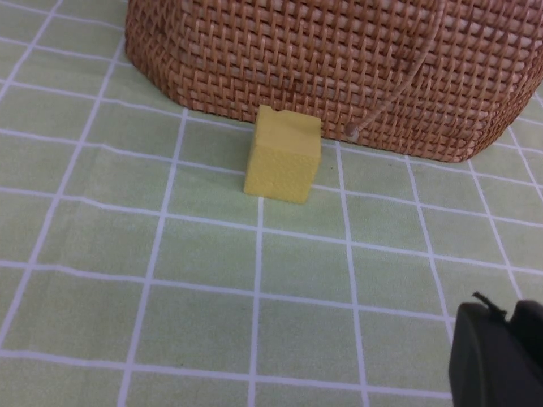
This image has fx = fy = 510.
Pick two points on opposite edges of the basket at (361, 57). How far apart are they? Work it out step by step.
True size ≈ 23.0 cm
Opposite edges: (151, 81), (542, 81)
Apparent size = 542 − 151 = 391 px
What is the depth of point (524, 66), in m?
0.27
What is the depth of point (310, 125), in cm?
25.9
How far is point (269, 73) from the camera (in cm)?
27.2
